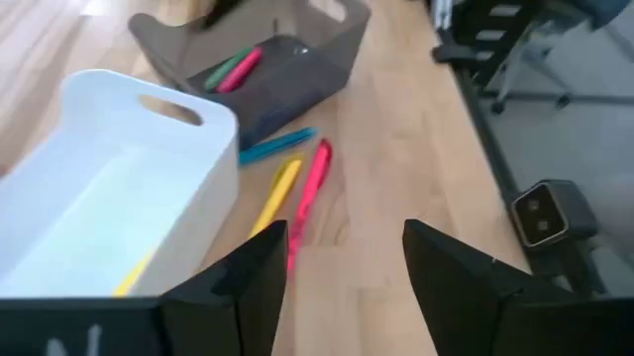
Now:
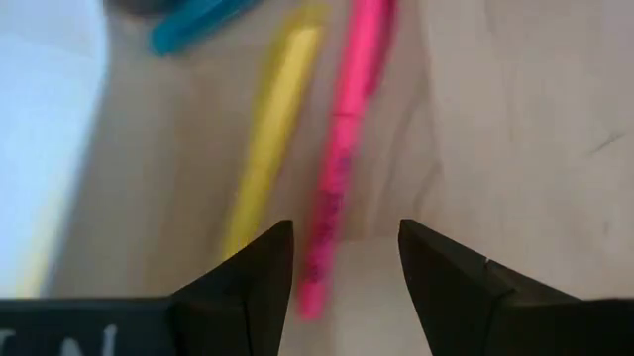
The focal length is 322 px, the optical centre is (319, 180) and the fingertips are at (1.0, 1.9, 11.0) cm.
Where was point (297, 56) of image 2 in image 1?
[292, 169]
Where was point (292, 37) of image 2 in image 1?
[291, 163]
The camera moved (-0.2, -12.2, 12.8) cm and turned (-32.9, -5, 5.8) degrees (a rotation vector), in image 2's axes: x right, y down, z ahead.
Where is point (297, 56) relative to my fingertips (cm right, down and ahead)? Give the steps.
Match in image 1: (292, 169)
Lens distortion: small
Without the rotation = (292, 169) rotated by (32.9, 5, -5.8) degrees = (306, -41)
Shift in y = -41 - 56 = -97 px
Pixels from centre = -41 - 180 = -221 px
Depth = (focal length · move down - pixels from centre · move ahead) / shift = (322 · (-12.2) - (-221) · 12.8) / (-97) = (-3928.4 - (-2828.8)) / (-97) = -1099.6 / (-97) = 11.3 cm
Right of the camera = (x - centre x) · depth / focal length = (297 - 319) · 11.3 / 322 = -0.8 cm
Down from the camera = (y - centre y) · depth / focal length = (56 - 180) · 11.3 / 322 = -4.4 cm
From the fingertips = (right, down, depth) - fingertips = (-0.8, -4.4, 11.3) - (1.0, 1.9, 11.0) = (-1.8, -6.3, 0.3) cm
Is that point where the fingertips would close? no
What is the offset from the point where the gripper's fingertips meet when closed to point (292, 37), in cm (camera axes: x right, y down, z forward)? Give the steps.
Match in image 1: (291, 163)
Lens distortion: small
Without the rotation = (291, 163) rotated by (32.9, 5, -5.8) degrees = (304, -50)
Shift in y = -50 - 37 = -87 px
Pixels from centre = -50 - 180 = -230 px
Depth = (focal length · move down - pixels from centre · move ahead) / shift = (322 · (-12.2) - (-230) · 12.8) / (-87) = (-3928.4 - (-2944)) / (-87) = -984.4 / (-87) = 11.3 cm
Right of the camera = (x - centre x) · depth / focal length = (292 - 319) · 11.3 / 322 = -0.9 cm
Down from the camera = (y - centre y) · depth / focal length = (37 - 180) · 11.3 / 322 = -5.0 cm
From the fingertips = (right, down, depth) - fingertips = (-0.9, -5.0, 11.3) - (1.0, 1.9, 11.0) = (-1.9, -6.9, 0.3) cm
Is that point where the fingertips would close? no
